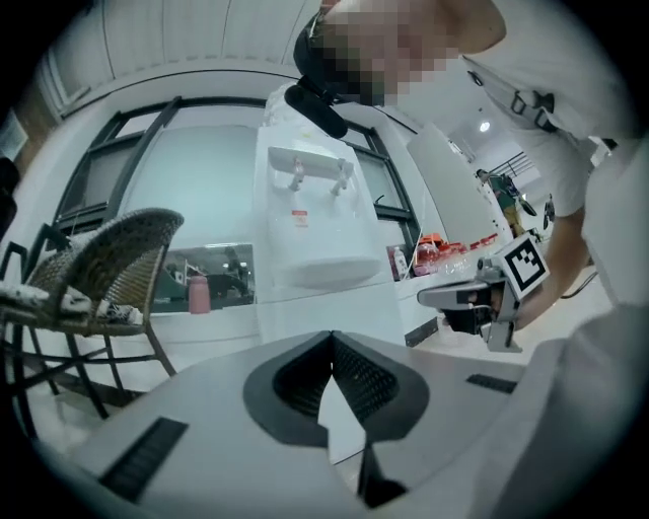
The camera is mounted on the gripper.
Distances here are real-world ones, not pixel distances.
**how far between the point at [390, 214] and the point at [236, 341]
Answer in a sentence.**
The distance separating the point at [390, 214] and the point at [236, 341] is roughly 1.485 metres.

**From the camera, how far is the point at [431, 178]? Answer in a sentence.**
The camera sees the point at [431, 178] at a depth of 1.245 metres.

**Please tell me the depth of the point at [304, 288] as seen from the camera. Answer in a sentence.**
The point at [304, 288] lies at roughly 0.242 metres from the camera.

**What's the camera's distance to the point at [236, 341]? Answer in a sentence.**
The scene depth at the point at [236, 341] is 0.435 metres.

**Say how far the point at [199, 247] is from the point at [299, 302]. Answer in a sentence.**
A string stretched from the point at [199, 247] to the point at [299, 302] would measure 0.930 metres.

